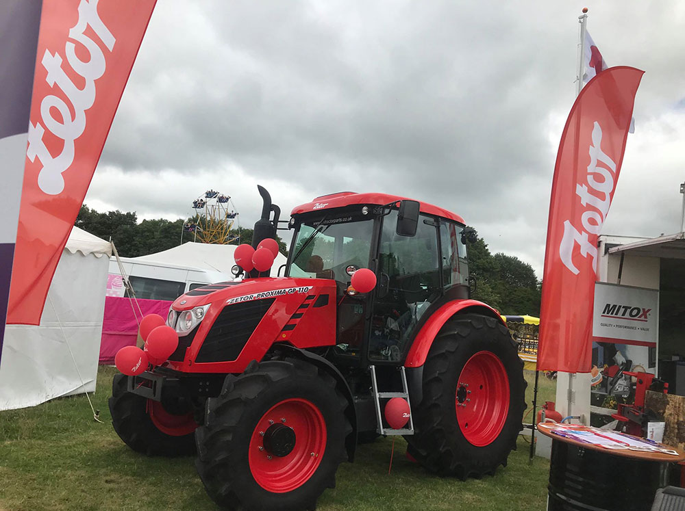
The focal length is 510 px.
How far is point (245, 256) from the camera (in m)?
4.609
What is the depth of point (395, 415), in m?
4.105
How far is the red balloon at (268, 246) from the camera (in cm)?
452.0
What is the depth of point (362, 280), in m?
3.936
